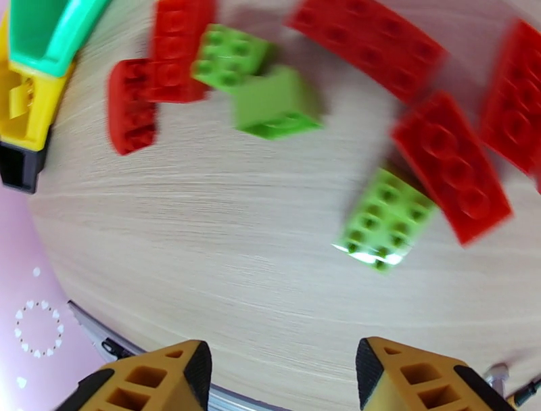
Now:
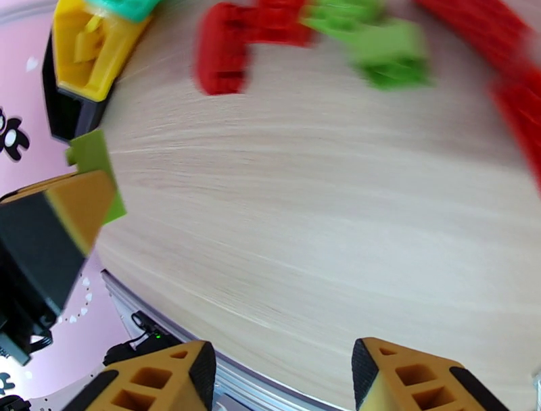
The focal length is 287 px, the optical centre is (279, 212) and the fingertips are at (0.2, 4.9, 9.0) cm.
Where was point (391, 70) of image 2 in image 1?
[277, 123]
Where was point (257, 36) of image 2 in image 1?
[155, 93]
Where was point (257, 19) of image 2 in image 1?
[153, 76]
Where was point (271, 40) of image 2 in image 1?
[167, 99]
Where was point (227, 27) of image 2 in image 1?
[129, 85]
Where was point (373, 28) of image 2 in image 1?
[258, 80]
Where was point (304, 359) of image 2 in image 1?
[258, 374]
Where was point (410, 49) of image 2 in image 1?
[292, 106]
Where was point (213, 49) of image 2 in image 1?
[118, 110]
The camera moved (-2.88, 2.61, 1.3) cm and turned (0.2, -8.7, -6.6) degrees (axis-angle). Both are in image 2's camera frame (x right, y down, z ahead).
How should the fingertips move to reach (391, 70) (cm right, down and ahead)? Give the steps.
In image 1: (277, 123)
Lens distortion: too large to triangulate
Estimated depth: about 11.0 cm
Right of the camera: about 5.1 cm
Down from the camera: about -6.5 cm
From the fingertips = (right, down, depth) - fingertips = (5.1, -6.5, 11.0) - (0.2, 4.9, 9.0) = (4.9, -11.4, 2.0) cm
Between the fingers? no
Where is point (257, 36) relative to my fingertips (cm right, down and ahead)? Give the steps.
In image 1: (155, 93)
Lens distortion: too large to triangulate
Estimated depth: about 13.8 cm
Right of the camera: about -1.2 cm
Down from the camera: about -10.0 cm
From the fingertips = (right, down, depth) - fingertips = (-1.2, -10.0, 13.8) - (0.2, 4.9, 9.0) = (-1.4, -14.9, 4.8) cm
Between the fingers? no
